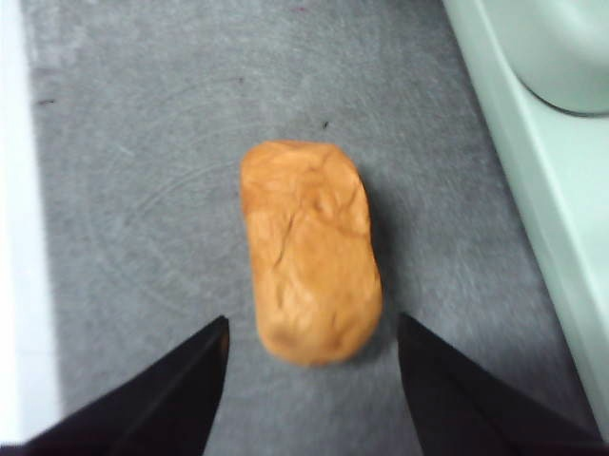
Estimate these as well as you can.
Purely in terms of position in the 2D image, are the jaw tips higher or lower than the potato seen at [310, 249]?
The jaw tips are lower in the 2D image.
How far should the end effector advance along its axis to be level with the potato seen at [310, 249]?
Roughly 0.034 metres ahead of the tips.
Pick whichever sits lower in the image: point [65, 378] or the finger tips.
In the image, point [65, 378] appears lower than the finger tips.
